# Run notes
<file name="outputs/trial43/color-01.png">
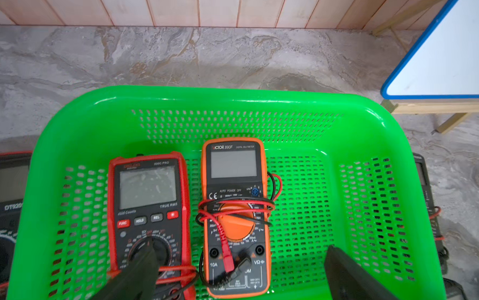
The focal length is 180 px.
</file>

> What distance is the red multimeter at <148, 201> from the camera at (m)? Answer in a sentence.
I'd say 0.186 m.
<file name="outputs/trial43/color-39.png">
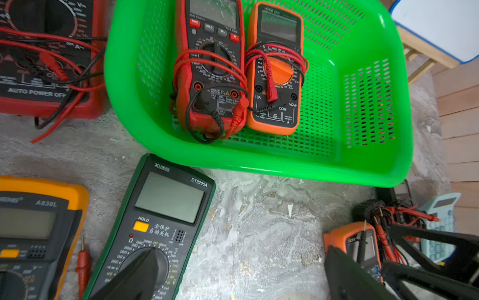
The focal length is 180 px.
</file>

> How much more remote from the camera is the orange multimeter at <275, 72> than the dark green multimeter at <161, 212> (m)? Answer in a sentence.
I'd say 0.056 m.
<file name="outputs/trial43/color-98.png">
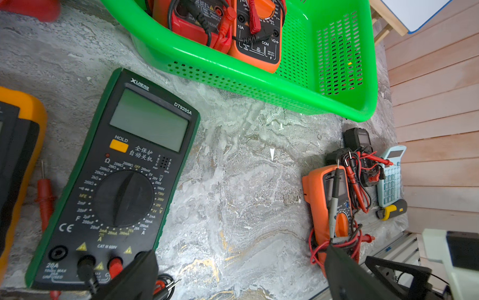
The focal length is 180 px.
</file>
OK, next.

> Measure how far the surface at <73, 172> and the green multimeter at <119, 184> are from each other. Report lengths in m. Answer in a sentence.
It comes to 0.031 m.
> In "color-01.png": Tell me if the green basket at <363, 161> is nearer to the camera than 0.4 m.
yep
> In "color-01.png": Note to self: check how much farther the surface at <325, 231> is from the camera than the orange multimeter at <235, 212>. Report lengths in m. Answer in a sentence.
The surface at <325, 231> is 0.071 m farther back.
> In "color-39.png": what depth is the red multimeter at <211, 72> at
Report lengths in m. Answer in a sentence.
I'd say 0.188 m.
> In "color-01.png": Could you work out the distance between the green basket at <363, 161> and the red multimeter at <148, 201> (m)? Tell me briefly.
roughly 0.268 m
